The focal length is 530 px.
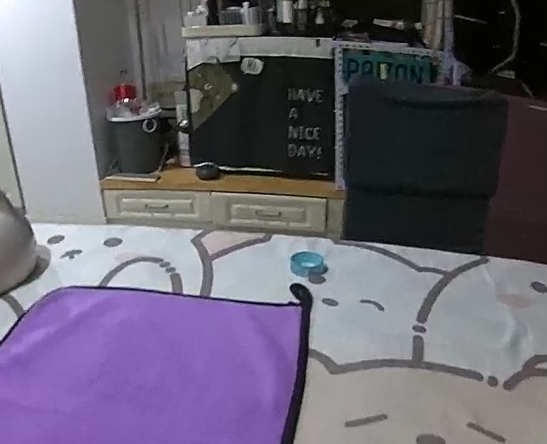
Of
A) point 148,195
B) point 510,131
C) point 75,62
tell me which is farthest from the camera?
point 148,195

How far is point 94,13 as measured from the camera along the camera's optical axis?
212.9cm

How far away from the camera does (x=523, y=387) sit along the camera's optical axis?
427 mm

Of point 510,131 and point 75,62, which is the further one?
point 75,62

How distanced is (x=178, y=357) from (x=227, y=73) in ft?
6.038

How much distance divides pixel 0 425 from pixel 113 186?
2038 mm

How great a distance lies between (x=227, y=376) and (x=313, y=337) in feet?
0.319

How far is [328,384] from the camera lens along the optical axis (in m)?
0.430

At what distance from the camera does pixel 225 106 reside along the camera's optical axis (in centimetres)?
219.2

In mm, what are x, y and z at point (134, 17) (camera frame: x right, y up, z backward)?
(-621, 1021, -2403)

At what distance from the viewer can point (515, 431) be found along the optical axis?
0.380 meters

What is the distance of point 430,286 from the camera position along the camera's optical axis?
0.576 metres

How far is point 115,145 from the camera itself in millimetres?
2329

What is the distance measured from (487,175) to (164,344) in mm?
995

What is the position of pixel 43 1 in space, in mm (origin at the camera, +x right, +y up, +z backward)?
(-899, 974, -1958)

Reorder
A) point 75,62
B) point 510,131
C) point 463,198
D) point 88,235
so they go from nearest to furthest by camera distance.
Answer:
point 88,235, point 463,198, point 510,131, point 75,62

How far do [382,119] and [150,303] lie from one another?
81.1cm

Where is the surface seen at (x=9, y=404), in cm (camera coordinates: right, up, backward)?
(-21.7, -14.7, -38.1)

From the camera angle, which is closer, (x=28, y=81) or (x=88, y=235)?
(x=88, y=235)

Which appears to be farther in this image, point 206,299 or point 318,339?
point 206,299

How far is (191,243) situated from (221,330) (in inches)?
7.48

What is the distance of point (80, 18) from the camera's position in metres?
2.028

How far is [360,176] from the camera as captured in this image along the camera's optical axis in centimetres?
123.7
